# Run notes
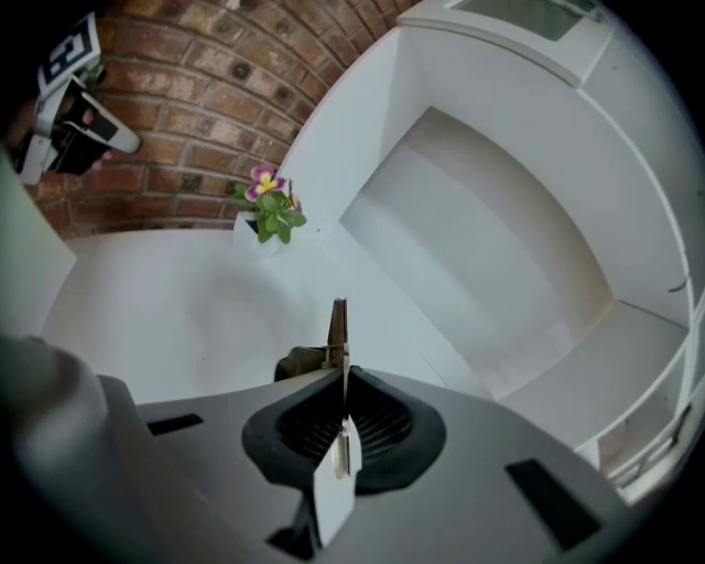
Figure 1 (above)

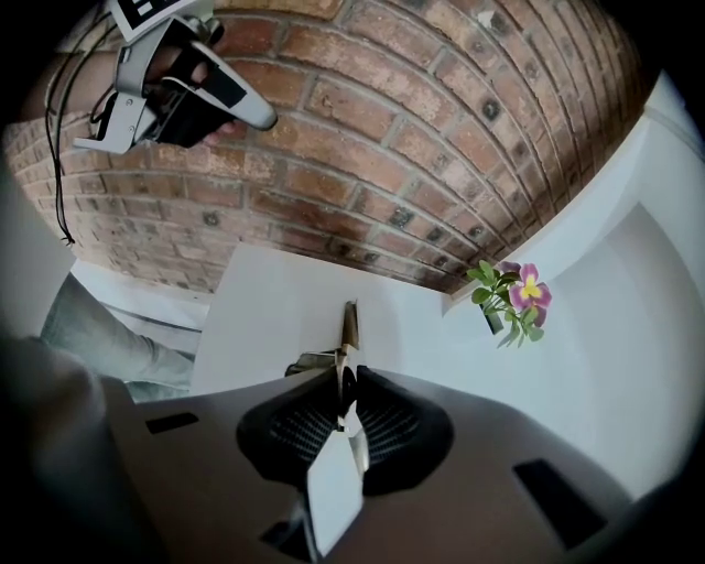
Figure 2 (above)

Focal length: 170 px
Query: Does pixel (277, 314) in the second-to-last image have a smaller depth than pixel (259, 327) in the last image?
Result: Nope
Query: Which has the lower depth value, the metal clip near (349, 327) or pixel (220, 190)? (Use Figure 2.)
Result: The metal clip near (349, 327)
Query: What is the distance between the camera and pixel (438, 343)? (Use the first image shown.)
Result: ~37.1 centimetres
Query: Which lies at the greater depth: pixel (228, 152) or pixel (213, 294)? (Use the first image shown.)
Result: Pixel (228, 152)
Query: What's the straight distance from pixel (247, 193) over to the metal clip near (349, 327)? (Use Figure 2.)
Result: ~26.3 centimetres
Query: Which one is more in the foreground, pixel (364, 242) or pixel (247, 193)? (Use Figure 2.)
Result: Pixel (247, 193)
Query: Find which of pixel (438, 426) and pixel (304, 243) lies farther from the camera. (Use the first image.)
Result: Pixel (304, 243)
